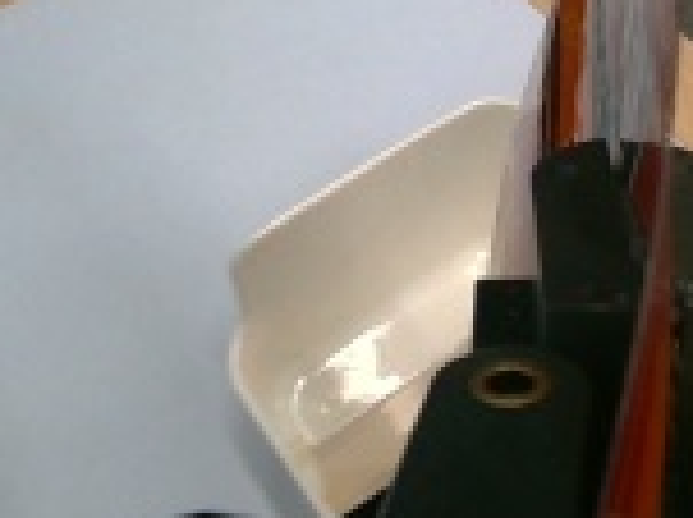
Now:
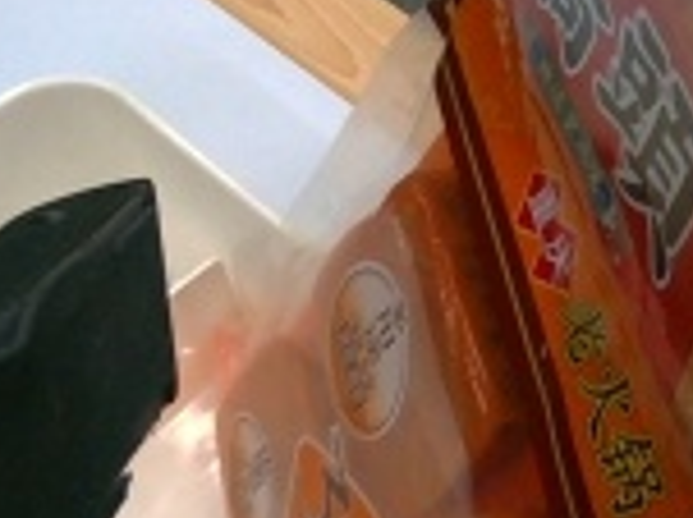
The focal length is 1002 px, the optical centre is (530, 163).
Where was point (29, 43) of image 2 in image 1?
[420, 51]
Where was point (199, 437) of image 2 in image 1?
hidden
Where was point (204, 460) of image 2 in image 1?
hidden
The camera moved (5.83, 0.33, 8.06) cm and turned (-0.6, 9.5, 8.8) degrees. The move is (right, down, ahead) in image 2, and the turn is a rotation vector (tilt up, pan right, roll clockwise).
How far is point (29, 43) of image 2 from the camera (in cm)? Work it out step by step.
Same point in image 1: (420, 51)
Lens distortion: small
With the camera's turn undone = (420, 51) rotated by (0.6, -9.5, -8.8) degrees = (230, 68)
Parallax in x = 230 - 29 = 201 px
Pixels from centre = 230 - 530 = -300 px
Depth = (focal length · move right - pixels from centre · move ahead) / parallax = (1002 · 5.83 - (-300) · 8.06) / 201 = (5841.66 - (-2418)) / 201 = 8259.66 / 201 = 41.1 cm
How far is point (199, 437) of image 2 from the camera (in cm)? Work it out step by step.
Same point in image 1: hidden, so can't triangulate
Depth by eye ≈ 31.7 cm
